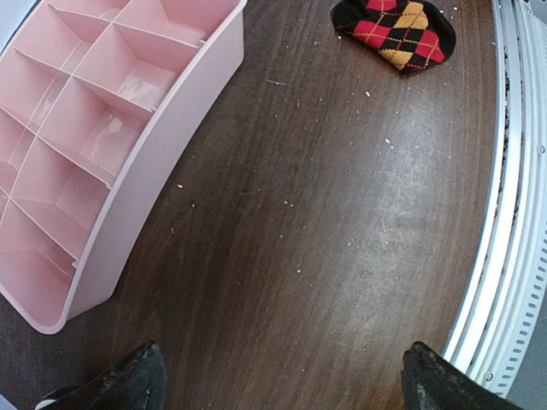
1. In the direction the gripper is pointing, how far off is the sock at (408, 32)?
~23.8 cm
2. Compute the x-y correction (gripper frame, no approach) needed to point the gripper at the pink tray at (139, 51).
14.1 cm to the left, 13.7 cm up
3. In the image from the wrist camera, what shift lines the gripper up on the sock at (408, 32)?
13.1 cm to the right, 16.2 cm up
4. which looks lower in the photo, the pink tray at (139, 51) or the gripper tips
the gripper tips
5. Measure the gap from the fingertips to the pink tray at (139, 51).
~28.5 cm
